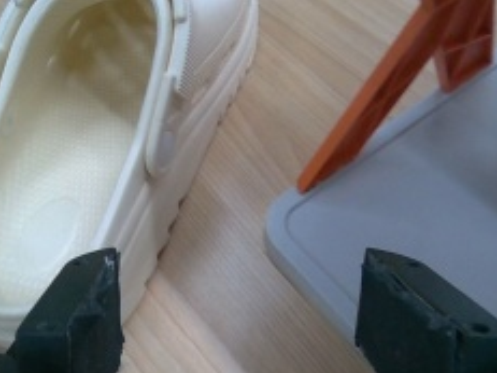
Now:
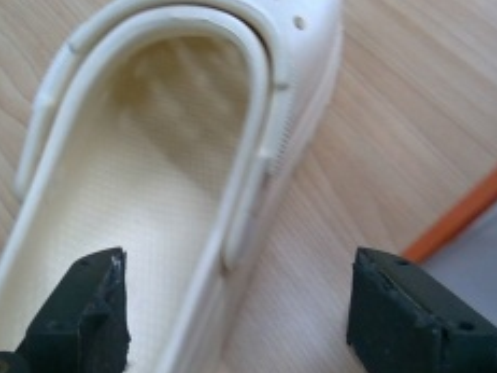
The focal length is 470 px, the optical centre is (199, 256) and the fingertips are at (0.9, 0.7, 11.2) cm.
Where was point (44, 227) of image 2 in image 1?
out of view
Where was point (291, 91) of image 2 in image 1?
[188, 23]
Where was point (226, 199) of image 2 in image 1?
[143, 116]
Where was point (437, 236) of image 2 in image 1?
[328, 152]
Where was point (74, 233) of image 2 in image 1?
[28, 169]
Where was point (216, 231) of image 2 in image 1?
[136, 141]
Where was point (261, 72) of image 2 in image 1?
[163, 7]
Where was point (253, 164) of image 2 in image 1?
[161, 82]
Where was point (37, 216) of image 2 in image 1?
out of view
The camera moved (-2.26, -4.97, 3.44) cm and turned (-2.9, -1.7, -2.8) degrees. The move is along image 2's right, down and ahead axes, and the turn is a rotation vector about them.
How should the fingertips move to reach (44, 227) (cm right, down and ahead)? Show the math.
Same point in image 1: out of view, so can't triangulate
Depth by eye ≈ 17.6 cm
Right of the camera = (x - centre x) × depth / focal length = (44 - 199) × 17.6 / 470 = -5.8 cm
Down from the camera = (y - centre y) × depth / focal length = (227 - 256) × 17.6 / 470 = -1.1 cm
From the fingertips = (right, down, depth) - fingertips = (-5.8, -1.1, 17.6) - (0.9, 0.7, 11.2) = (-6.7, -1.8, 6.4) cm
Between the fingers? no
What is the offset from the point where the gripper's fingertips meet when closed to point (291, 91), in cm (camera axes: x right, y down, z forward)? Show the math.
Same point in image 1: (188, 23)
Lens distortion: small
With the camera's turn undone = (188, 23) rotated by (2.9, 1.7, 2.8) degrees = (214, -7)
Disparity in y = -7 - 91 = -98 px
Pixels from centre = -7 - 256 = -263 px
Depth = (focal length × move down - pixels from centre × move ahead) / disparity = (470 × (-4.97) - (-263) × 3.44) / (-98) = (-2335.9 - (-904.72)) / (-98) = -1431.18 / (-98) = 14.6 cm
Right of the camera = (x - centre x) × depth / focal length = (291 - 199) × 14.6 / 470 = 2.9 cm
Down from the camera = (y - centre y) × depth / focal length = (91 - 256) × 14.6 / 470 = -5.1 cm
From the fingertips = (right, down, depth) - fingertips = (2.9, -5.1, 14.6) - (0.9, 0.7, 11.2) = (2.0, -5.8, 3.4) cm
Between the fingers? no
